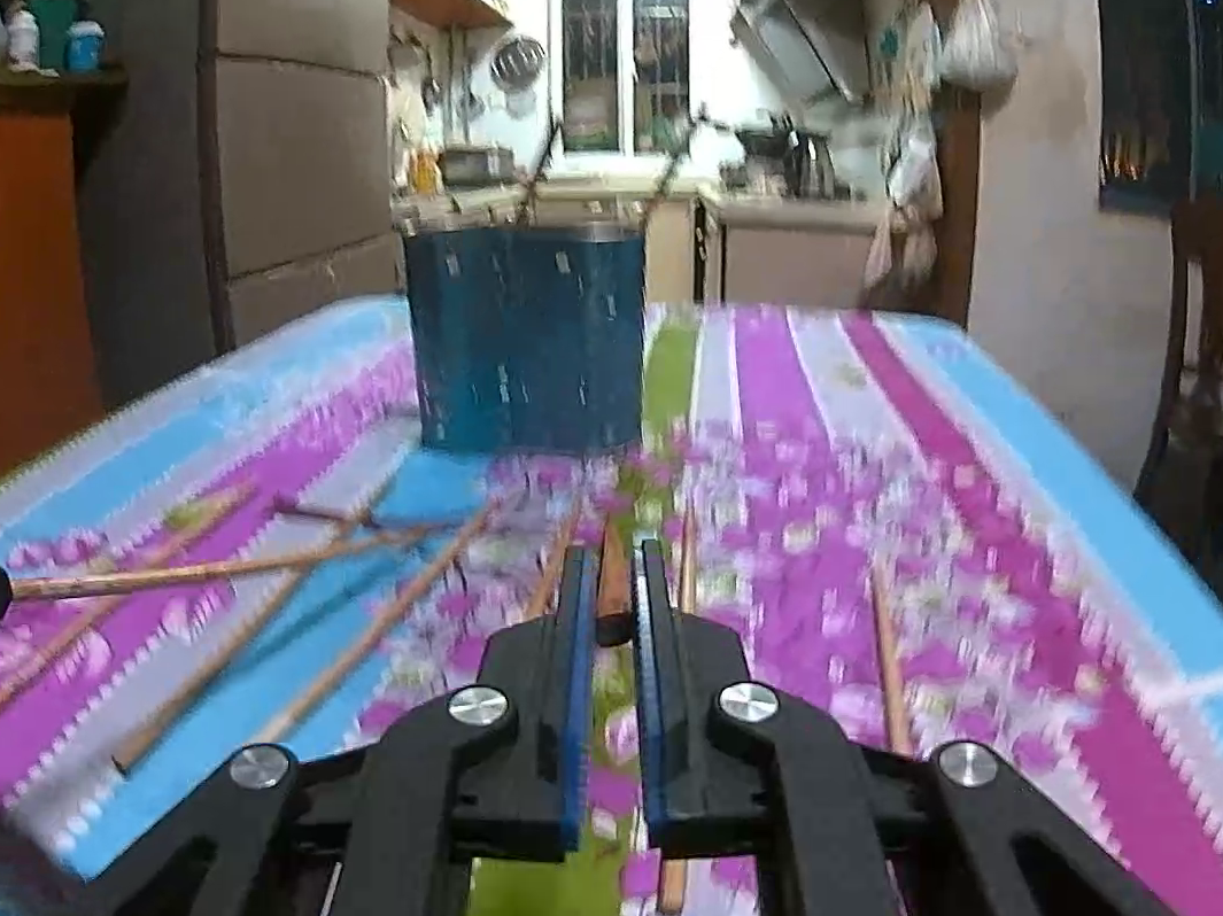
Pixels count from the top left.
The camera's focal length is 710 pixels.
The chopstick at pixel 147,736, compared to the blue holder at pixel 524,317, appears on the left side in the image.
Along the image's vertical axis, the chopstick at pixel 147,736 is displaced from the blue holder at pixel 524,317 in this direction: down.
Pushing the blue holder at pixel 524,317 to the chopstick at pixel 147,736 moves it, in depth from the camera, closer
